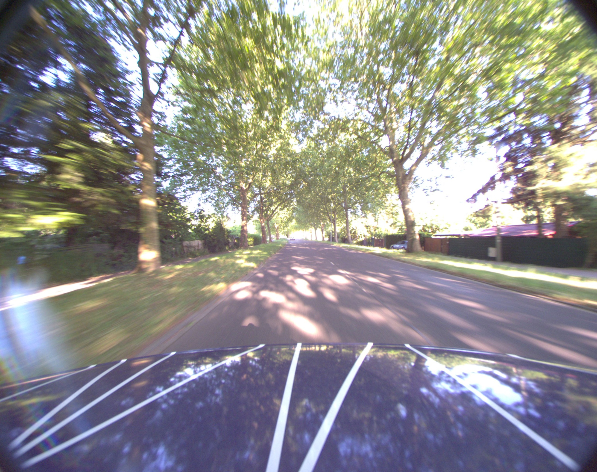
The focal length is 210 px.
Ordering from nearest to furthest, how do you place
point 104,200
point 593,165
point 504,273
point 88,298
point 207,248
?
point 88,298 → point 104,200 → point 504,273 → point 593,165 → point 207,248

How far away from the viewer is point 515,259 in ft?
45.1

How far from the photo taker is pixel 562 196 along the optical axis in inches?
371

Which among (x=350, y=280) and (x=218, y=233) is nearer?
(x=350, y=280)

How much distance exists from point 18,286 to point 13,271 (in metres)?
0.63

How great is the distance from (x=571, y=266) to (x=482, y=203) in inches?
262

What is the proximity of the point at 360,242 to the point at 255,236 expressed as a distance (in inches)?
985

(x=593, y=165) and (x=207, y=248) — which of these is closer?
(x=593, y=165)

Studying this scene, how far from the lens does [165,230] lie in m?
12.9

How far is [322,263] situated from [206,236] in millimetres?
18011

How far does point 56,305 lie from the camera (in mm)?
4767

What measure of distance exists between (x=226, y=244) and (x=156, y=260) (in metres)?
25.3

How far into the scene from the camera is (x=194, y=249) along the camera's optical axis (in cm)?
2241

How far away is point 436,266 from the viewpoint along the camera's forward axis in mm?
9893

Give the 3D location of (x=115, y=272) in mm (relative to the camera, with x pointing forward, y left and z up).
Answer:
(12196, 10689, -2004)

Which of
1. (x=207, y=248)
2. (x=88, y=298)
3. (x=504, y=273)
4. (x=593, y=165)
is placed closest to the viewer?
(x=88, y=298)

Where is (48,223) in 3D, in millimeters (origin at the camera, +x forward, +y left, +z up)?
(5440, 6516, 381)

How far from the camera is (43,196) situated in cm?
604

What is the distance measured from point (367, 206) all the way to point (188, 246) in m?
22.3

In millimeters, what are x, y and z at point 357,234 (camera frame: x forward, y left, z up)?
(46612, -12819, 934)

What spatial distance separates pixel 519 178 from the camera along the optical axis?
600 inches

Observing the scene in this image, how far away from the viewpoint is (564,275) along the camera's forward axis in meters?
9.31

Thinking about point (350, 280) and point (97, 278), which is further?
point (97, 278)
